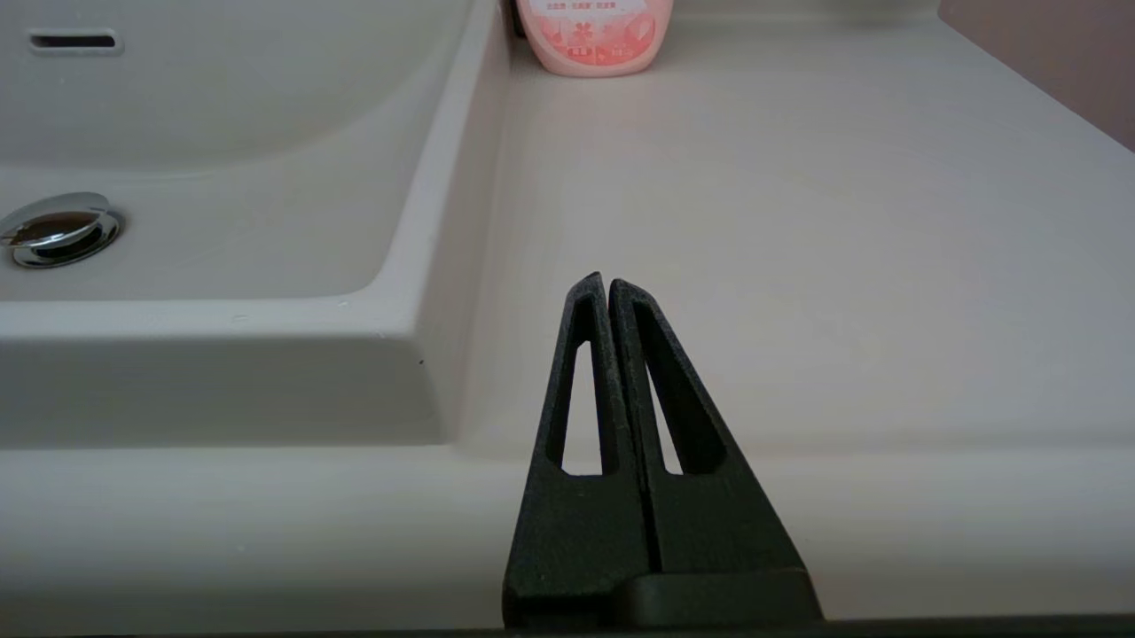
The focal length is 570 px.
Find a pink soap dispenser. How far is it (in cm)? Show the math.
Position in the image: (590, 35)
Opposite edges: (528, 38), (663, 38)
Size in the image = 663 − 528 = 135 px
True size ≈ 9.3 cm
Distance from the camera = focal length × true size ÷ size in the image = 570 × 9.3 ÷ 135 = 39.3 cm
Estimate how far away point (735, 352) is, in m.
0.23
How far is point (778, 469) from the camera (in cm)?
18.9
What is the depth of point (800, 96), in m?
0.38
